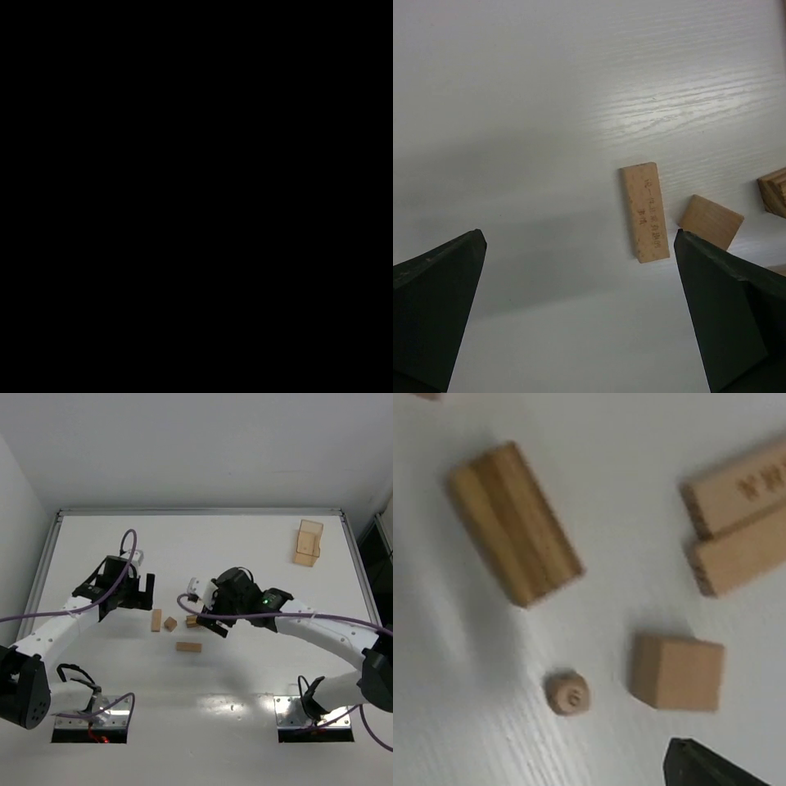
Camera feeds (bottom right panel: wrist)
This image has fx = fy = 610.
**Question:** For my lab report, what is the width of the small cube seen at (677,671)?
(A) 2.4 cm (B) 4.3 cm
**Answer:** B

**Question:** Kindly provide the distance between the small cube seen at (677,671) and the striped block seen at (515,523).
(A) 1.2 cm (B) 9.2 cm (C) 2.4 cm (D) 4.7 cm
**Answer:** B

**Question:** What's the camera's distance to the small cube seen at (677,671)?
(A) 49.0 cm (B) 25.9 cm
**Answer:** B

